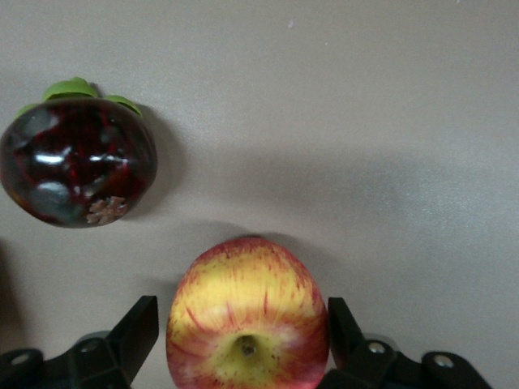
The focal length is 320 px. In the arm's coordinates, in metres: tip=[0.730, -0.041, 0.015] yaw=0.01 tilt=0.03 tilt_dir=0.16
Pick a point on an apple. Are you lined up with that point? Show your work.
Apple: pixel (247, 323)
Spot straight below the gripper: (242, 316)
Offset right in the image ≈ 0.003 m
Offset up in the image ≈ 0.020 m (measured parallel to the ground, though from here the point appears below the landing spot)
Image right, in the arm's axes = (cos(yaw), sin(yaw)) = (cos(0.01), sin(0.01)) = (1.000, 0.010)
Image up, in the arm's axes = (-sin(yaw), cos(yaw)) = (-0.010, 1.000)
Move = offset right × image right + offset up × image up = 0.003 × (1.000, 0.010) + 0.020 × (-0.010, 1.000) = (0.003, 0.020) m
Goal = tip + move = (0.730, -0.041) + (0.003, 0.020) = (0.733, -0.021) m
Distance to move = √(0.003² + 0.020²) = 0.02022 m
Lined up (within 0.02 m)? 0.02022 ≥ 0.02, so no
